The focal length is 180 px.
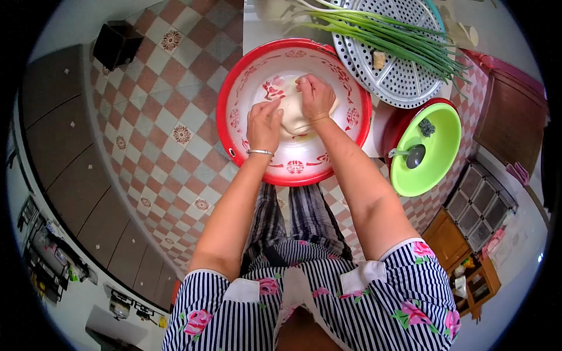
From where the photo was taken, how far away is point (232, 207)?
315 mm

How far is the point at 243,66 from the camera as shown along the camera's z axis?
1.044 ft

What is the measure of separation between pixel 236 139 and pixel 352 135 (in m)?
0.301

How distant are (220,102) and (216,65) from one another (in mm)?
652

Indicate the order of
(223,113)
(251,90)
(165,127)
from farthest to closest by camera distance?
(165,127)
(251,90)
(223,113)

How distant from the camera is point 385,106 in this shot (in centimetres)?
48.4

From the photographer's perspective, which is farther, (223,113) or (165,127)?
(165,127)

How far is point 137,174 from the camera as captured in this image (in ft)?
3.506

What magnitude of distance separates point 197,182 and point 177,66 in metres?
0.795

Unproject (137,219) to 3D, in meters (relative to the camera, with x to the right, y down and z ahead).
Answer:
(-1.525, 0.563, 1.382)

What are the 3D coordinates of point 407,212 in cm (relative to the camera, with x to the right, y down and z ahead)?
(144.3, 52.9, 164.9)

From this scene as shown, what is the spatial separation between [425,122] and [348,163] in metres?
0.396

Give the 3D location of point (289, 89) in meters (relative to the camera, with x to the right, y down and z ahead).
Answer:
(0.021, -0.198, 0.438)

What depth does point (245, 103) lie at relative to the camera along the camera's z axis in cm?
44.3

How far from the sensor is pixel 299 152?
1.727ft

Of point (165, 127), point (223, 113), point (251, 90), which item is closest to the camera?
point (223, 113)

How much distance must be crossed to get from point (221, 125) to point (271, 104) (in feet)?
0.392

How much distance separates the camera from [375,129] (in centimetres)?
52.4

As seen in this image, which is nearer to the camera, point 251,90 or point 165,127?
point 251,90

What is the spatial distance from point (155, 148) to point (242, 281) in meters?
1.151

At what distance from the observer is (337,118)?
47.6 cm

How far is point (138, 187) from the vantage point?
1140 mm
